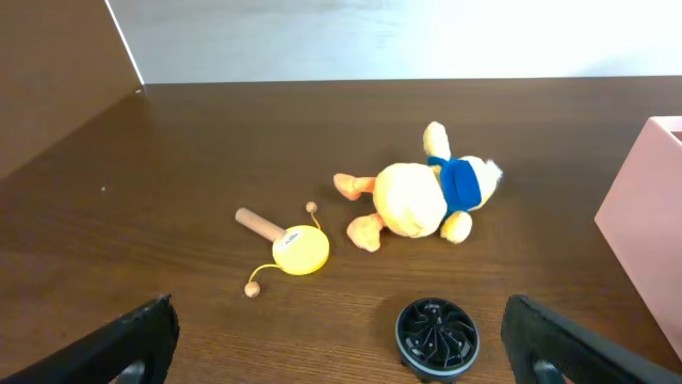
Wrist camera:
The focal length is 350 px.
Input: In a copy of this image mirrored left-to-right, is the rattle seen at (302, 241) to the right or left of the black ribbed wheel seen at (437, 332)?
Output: right
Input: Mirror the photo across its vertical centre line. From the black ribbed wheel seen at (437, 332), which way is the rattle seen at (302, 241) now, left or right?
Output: right
